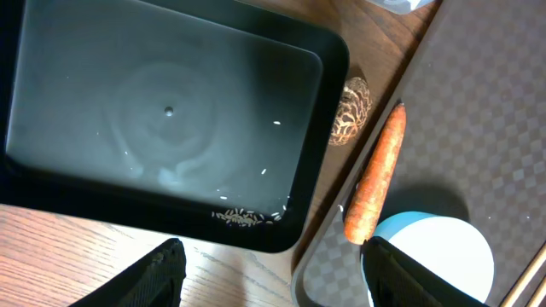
Query: What's the left-right separation from the fingertips to the flat black rectangular tray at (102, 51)?
Result: 14.4 cm left
Query: Suppose you drive the end effector forward by 10 cm. Would you still come up short of the short orange carrot-like stick? (yes/no)
Result: Yes
Query: Vertical offset of the flat black rectangular tray w.r.t. gripper axis, end-effector frame.
Result: 4.8 cm up
Query: If the jaws kept going straight ahead, would they pass within 5 cm of the short orange carrot-like stick? (yes/no)
Result: No
